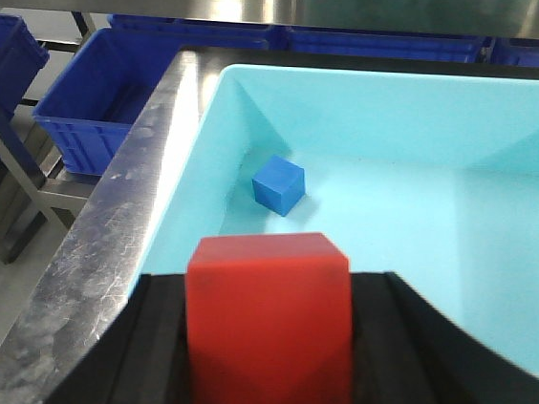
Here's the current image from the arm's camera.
[request] Which wording, closer to or farther from, turns 'the small red plastic cube at <269, 295> is ___ the lens than the blue cube at <279, 188>' into an incorrect statement?
[reply] Farther from
[request] Which side, left or right, should the arm veer to deliberately nudge the light cyan bin at <439, 176>?
[reply] Right
[request] Subtracting the camera distance of the small red plastic cube at <269, 295> from that of the blue cube at <279, 188>, is the result negative or positive?
[reply] Positive
